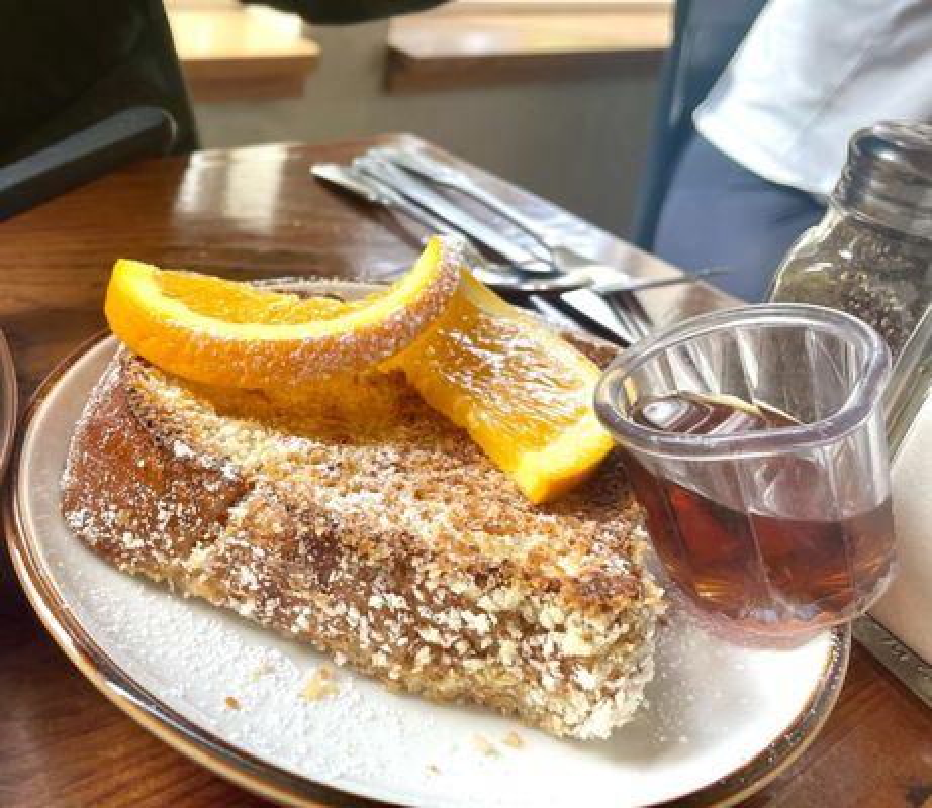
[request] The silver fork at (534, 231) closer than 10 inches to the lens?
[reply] nope
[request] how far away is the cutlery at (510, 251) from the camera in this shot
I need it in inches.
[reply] approximately 18.2 inches
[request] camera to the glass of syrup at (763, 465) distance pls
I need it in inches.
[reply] approximately 10.9 inches
